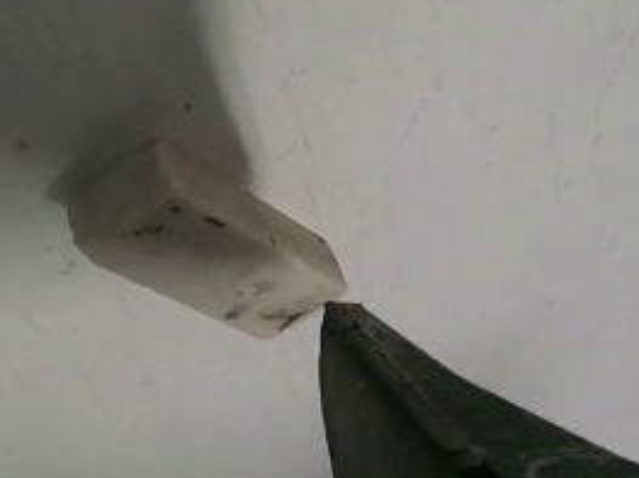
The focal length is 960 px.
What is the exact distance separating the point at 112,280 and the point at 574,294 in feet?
0.393

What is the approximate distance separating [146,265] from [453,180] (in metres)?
0.061

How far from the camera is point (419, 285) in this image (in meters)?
0.213

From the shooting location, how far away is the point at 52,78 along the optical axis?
12.6 cm

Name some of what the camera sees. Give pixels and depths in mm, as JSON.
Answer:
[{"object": "tan block", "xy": [205, 236], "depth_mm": 151}]

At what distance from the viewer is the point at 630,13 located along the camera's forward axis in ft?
0.518

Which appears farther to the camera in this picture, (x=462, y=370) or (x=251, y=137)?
(x=462, y=370)

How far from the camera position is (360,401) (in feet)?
0.404

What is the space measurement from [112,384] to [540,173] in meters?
0.098

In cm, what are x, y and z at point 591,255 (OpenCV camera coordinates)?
(5.9, 0.4, 22.8)

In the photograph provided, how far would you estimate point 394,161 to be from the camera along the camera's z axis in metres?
0.170

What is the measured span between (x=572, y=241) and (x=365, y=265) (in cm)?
4.9

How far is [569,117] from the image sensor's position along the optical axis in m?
0.177

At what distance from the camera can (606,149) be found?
190 millimetres

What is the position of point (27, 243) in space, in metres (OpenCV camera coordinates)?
(-0.049, 0.001, 0.155)

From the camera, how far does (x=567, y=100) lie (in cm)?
17.2

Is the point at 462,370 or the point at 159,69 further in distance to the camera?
the point at 462,370

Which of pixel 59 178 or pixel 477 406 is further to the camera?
pixel 59 178
